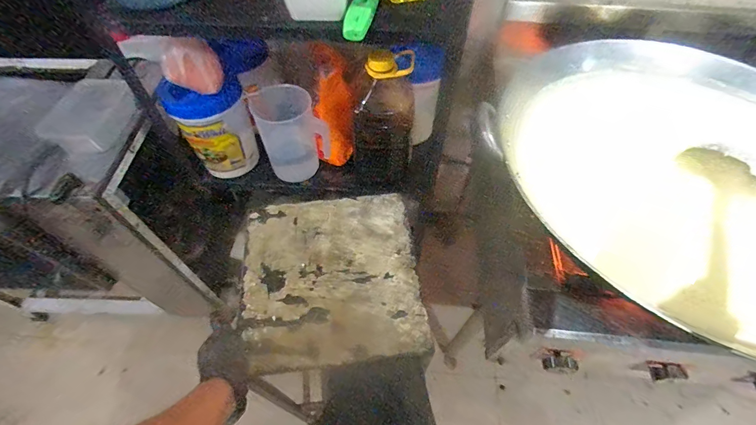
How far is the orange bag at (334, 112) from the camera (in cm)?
80.5
